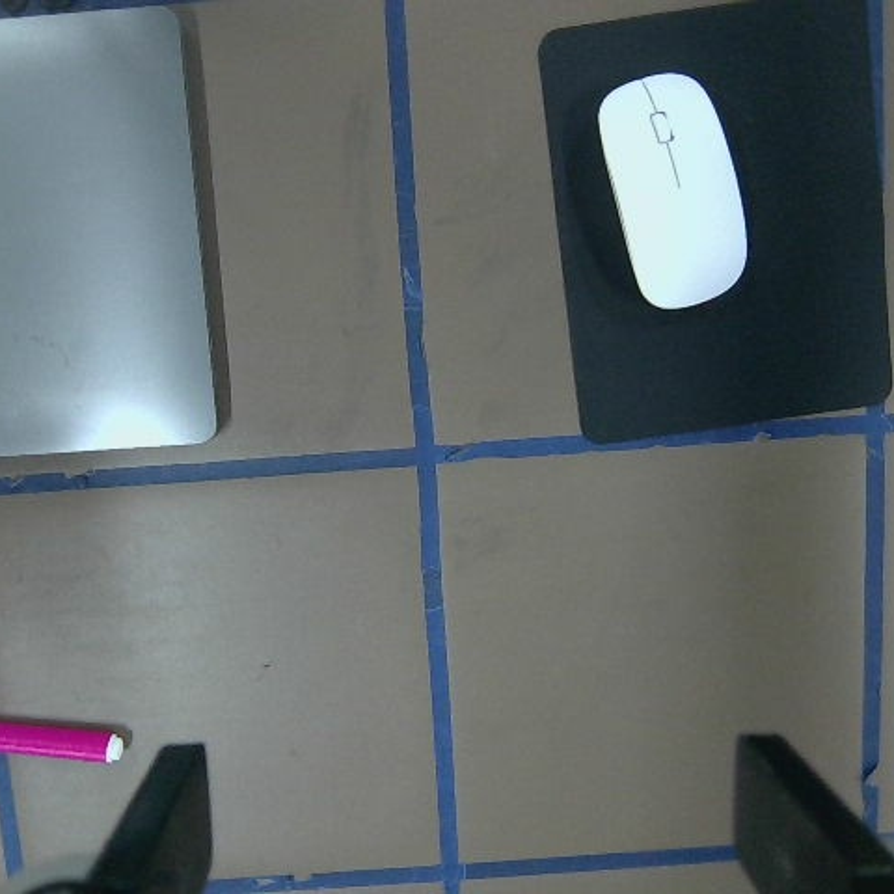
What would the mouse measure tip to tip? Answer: 113 mm.
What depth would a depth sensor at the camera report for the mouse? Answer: 412 mm.
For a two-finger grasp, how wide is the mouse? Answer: 58 mm.
